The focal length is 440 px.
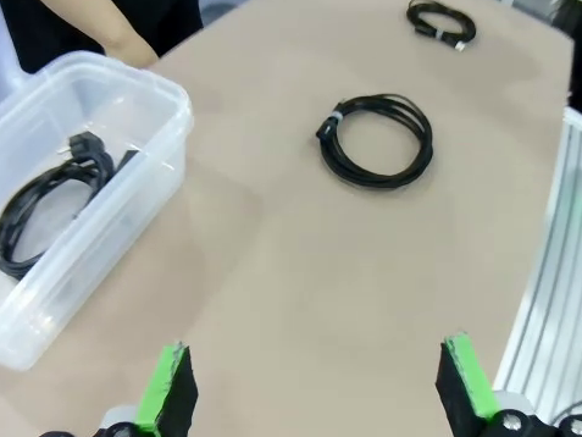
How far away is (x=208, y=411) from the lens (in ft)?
1.195

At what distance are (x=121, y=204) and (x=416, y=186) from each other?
0.339 meters

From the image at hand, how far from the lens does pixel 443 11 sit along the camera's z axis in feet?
2.575

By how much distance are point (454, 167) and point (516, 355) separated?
0.937ft

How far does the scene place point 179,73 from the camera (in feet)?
2.029

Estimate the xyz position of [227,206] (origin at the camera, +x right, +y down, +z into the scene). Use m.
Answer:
(-0.071, -0.013, 0.490)

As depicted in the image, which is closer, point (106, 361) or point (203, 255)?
point (106, 361)

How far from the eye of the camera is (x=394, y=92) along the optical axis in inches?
24.63

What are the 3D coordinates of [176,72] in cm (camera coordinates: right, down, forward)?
(-17.1, -21.7, 62.0)

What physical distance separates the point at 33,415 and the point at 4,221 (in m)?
0.213

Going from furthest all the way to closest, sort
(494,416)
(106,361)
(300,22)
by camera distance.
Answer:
(300,22), (106,361), (494,416)

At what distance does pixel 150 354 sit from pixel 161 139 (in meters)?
0.199

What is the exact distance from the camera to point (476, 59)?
0.704 m

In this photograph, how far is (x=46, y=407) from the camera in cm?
35.0

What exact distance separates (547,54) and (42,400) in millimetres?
1003

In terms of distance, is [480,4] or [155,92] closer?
[155,92]

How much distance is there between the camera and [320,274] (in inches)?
17.71

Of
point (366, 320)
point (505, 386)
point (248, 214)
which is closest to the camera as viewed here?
point (366, 320)

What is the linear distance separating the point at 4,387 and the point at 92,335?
11.4 cm

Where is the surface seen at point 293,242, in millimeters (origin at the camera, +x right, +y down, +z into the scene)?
(2, 25, 469)

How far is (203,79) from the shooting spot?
2.007ft

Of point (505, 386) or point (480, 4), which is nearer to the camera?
point (505, 386)

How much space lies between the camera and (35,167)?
0.487 meters
